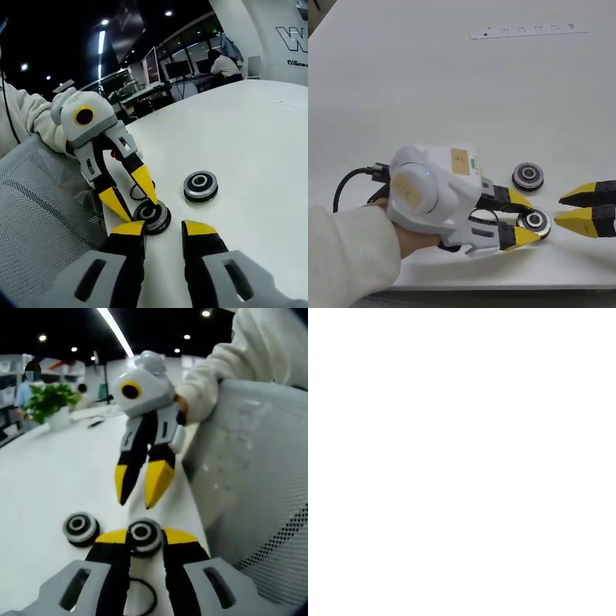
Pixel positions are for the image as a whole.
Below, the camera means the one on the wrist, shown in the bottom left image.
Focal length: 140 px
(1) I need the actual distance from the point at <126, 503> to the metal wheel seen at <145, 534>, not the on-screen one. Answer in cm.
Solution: Close to 6.9 cm.
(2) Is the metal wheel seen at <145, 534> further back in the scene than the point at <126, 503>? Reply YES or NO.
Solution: NO
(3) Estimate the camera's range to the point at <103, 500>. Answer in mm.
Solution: 183 mm or so.
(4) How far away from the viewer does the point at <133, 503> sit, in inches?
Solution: I'd say 7.1 in.
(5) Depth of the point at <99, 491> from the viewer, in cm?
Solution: About 19.8 cm.
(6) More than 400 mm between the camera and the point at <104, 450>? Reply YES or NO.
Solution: NO
